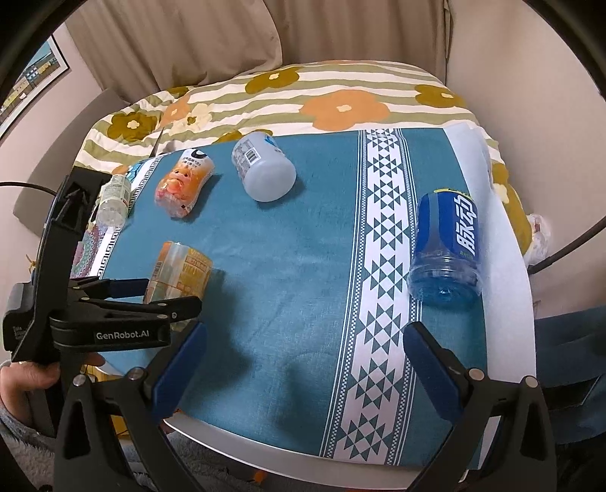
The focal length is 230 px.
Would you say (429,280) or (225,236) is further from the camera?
(225,236)

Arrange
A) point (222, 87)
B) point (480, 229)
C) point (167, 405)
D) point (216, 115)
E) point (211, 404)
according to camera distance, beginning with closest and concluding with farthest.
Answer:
point (167, 405), point (480, 229), point (211, 404), point (216, 115), point (222, 87)

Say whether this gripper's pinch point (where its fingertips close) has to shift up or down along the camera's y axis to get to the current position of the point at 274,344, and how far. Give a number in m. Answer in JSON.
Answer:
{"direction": "down", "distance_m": 0.042}

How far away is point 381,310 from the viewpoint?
19.7cm

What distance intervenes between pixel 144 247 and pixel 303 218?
0.796ft

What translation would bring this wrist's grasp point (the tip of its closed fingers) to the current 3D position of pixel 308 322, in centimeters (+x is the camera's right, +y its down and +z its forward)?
(0.3, 2.2, 7.5)

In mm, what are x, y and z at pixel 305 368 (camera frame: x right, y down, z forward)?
(2, 96, 187)

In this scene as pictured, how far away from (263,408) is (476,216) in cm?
25.1

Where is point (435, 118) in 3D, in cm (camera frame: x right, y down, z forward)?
(40.5, -42.9, 53.7)

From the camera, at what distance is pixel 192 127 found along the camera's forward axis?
80.6 cm

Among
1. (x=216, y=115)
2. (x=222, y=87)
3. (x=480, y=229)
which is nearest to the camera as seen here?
(x=480, y=229)

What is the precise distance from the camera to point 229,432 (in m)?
0.17

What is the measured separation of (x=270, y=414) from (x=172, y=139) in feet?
3.40

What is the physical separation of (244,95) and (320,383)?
3.526 ft

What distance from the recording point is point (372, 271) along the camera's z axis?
214mm

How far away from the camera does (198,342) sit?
0.10 m

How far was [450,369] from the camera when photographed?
0.224 feet

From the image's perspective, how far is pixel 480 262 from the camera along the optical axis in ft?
0.47

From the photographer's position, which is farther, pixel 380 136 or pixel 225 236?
pixel 380 136

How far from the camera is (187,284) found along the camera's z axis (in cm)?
19.3

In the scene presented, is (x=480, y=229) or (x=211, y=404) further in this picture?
(x=211, y=404)

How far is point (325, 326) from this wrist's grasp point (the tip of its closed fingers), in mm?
77

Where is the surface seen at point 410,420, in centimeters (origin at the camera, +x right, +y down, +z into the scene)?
(9.1, 13.8, 14.7)

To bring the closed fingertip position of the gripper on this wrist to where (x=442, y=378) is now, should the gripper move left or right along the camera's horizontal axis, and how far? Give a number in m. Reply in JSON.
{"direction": "right", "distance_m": 0.052}

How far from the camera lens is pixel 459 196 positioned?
161 millimetres

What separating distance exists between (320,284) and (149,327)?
152mm

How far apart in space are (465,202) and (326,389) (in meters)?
0.20
